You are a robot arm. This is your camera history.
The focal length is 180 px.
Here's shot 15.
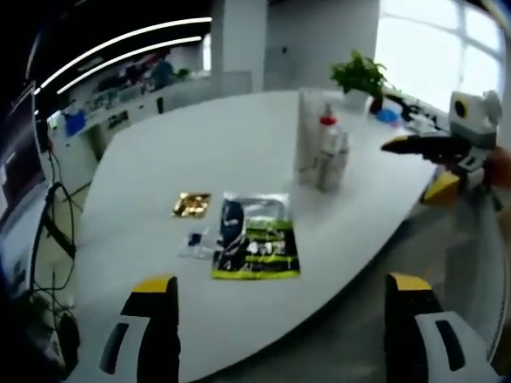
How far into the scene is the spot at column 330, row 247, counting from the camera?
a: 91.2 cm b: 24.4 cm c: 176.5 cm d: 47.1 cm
b

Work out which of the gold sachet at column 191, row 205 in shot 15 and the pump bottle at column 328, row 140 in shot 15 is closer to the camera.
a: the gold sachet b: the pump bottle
b

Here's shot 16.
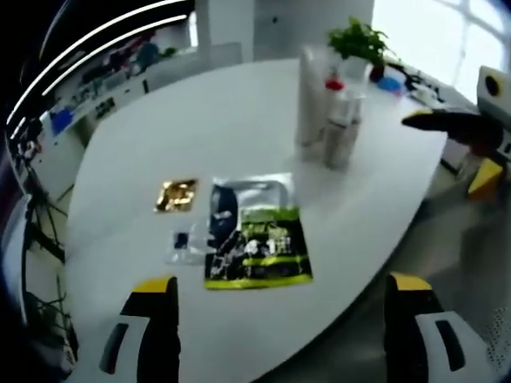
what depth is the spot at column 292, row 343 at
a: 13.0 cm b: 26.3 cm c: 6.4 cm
a

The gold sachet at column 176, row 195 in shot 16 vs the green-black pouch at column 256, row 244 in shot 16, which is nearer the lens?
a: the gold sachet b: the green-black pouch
b

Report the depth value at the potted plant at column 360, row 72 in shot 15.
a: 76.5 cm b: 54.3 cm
a

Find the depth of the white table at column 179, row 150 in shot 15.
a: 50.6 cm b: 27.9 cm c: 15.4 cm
a

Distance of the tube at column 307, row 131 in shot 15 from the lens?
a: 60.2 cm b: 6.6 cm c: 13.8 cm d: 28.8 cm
d

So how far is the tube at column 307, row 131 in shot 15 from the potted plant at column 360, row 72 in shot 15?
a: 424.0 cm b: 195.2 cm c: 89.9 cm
c

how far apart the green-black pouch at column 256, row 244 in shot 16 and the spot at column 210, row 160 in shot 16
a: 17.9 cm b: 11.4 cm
a

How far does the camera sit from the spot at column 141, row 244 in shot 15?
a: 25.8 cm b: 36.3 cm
a

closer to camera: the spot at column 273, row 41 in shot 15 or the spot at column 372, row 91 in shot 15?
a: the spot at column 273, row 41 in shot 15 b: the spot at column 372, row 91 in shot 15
b

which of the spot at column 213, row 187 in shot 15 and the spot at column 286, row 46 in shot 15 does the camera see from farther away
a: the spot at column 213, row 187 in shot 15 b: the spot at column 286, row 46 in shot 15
b

